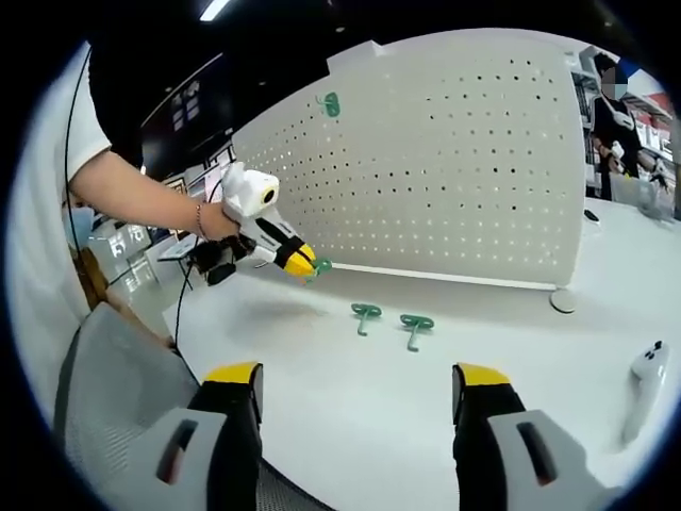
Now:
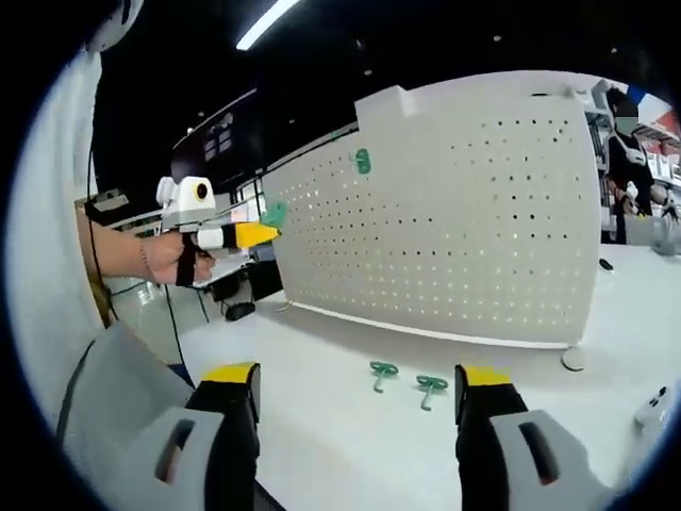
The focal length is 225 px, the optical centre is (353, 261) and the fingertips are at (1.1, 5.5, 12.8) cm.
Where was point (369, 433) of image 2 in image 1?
[356, 381]
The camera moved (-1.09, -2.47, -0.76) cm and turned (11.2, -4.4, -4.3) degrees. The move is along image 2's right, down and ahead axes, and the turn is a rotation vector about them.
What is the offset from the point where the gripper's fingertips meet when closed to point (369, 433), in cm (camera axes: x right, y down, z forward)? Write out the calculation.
In image 1: (356, 381)
Lens distortion: too large to triangulate
Depth ~ 20.1 cm
Right of the camera ~ 1.9 cm
Down from the camera ~ 19.7 cm
From the fingertips = (right, down, depth) - fingertips = (1.9, 19.7, 20.1) - (1.1, 5.5, 12.8) = (0.8, 14.2, 7.3) cm
Between the fingers? no
